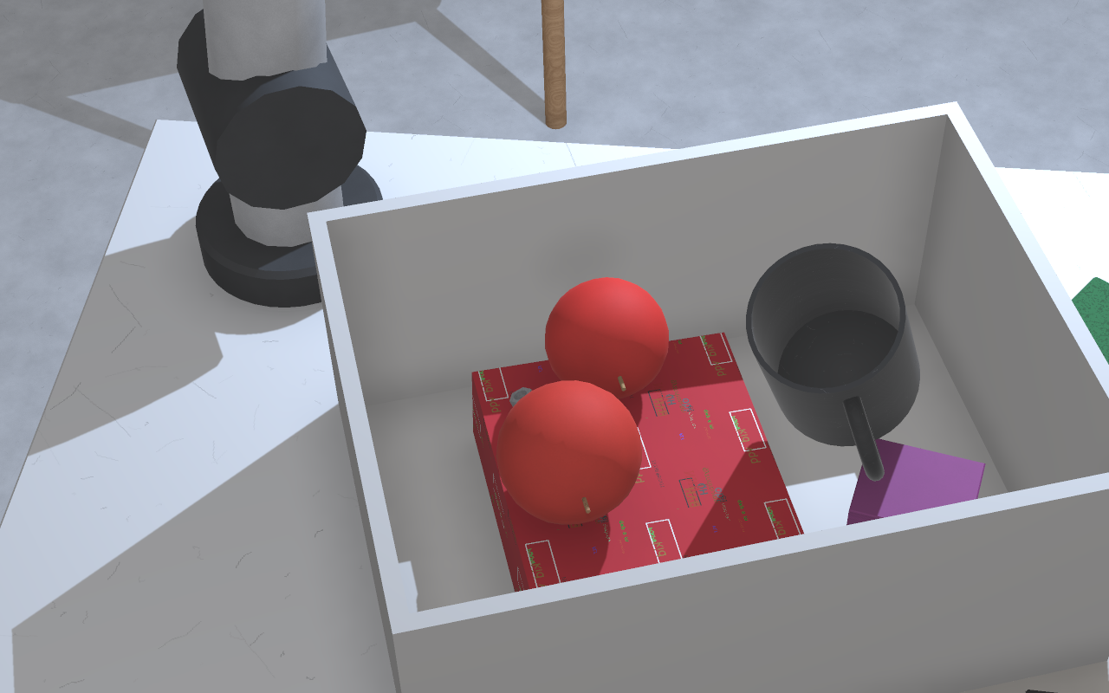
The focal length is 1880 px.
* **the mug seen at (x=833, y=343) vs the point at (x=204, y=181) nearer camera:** mug seen at (x=833, y=343)
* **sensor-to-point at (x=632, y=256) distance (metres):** 1.168
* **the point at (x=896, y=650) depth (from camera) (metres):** 1.013
